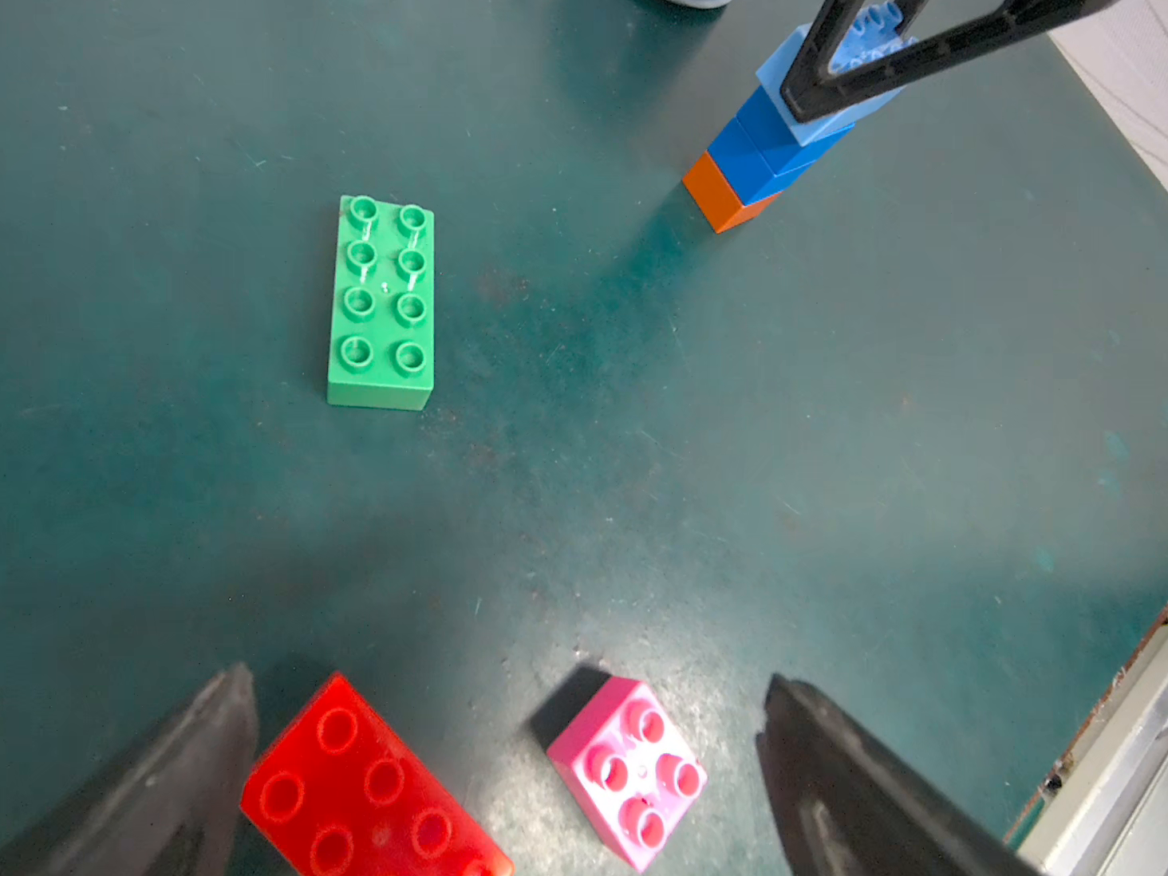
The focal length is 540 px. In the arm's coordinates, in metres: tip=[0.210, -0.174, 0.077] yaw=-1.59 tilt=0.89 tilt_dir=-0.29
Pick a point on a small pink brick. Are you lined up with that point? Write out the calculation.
Small pink brick: pixel (630, 766)
Spot straight below the gripper: (436, 686)
Offset right in the image ≈ 0.048 m
Offset up in the image ≈ -0.018 m
Image right, in the arm's axes = (cos(yaw), sin(yaw)) = (cos(-1.59), sin(-1.59)) = (-0.019, -1.000)
Image up, in the arm's axes = (-sin(yaw), cos(yaw)) = (1.000, -0.019)
Move = offset right · image right + offset up · image up = 0.048 · (-0.019, -1.000) + (-0.018) · (1.000, -0.019) = (-0.019, -0.048) m
Target = tip + move = (0.210, -0.174) + (-0.019, -0.048) = (0.191, -0.222) m
Length of the move = √((-0.019)² + (-0.048)²) = 0.052 m
Lined up (within 0.02 m)? 0.052 ≥ 0.02, so no
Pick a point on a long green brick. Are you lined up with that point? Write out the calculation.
Long green brick: pixel (381, 305)
Spot straight below the gripper: (436, 686)
Offset right in the image ≈ -0.026 m
Offset up in the image ≈ 0.104 m
Image right, in the arm's axes = (cos(yaw), sin(yaw)) = (cos(-1.59), sin(-1.59)) = (-0.019, -1.000)
Image up, in the arm's axes = (-sin(yaw), cos(yaw)) = (1.000, -0.019)
Move = offset right · image right + offset up · image up = -0.026 · (-0.019, -1.000) + 0.104 · (1.000, -0.019) = (0.104, 0.024) m
Target = tip + move = (0.210, -0.174) + (0.104, 0.024) = (0.314, -0.150) m
Length of the move = √(0.104² + 0.024²) = 0.107 m
Lined up (within 0.02 m)? 0.107 ≥ 0.02, so no
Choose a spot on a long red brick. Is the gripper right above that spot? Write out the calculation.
Long red brick: pixel (372, 806)
Spot straight below the gripper: (436, 686)
Offset right in the image ≈ -0.019 m
Offset up in the image ≈ -0.022 m
Image right, in the arm's axes = (cos(yaw), sin(yaw)) = (cos(-1.59), sin(-1.59)) = (-0.019, -1.000)
Image up, in the arm's axes = (-sin(yaw), cos(yaw)) = (1.000, -0.019)
Move = offset right · image right + offset up · image up = -0.019 · (-0.019, -1.000) + (-0.022) · (1.000, -0.019) = (-0.022, 0.019) m
Target = tip + move = (0.210, -0.174) + (-0.022, 0.019) = (0.188, -0.155) m
Length of the move = √((-0.022)² + 0.019²) = 0.029 m
Lined up (within 0.02 m)? 0.029 ≥ 0.02, so no
